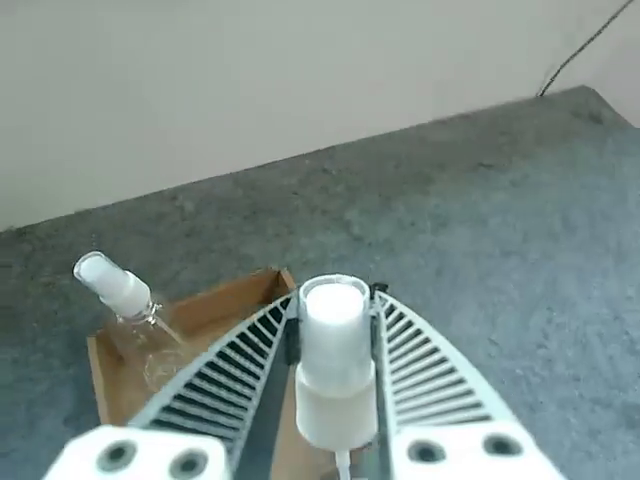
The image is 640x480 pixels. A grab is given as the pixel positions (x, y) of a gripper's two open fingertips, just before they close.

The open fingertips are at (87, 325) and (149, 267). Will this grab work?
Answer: Yes

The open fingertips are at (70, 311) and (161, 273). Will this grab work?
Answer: Yes

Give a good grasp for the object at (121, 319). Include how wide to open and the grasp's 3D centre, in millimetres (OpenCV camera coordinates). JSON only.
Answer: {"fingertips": [[99, 339], [151, 261]], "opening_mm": 55, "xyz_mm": [-111, 34, 261]}

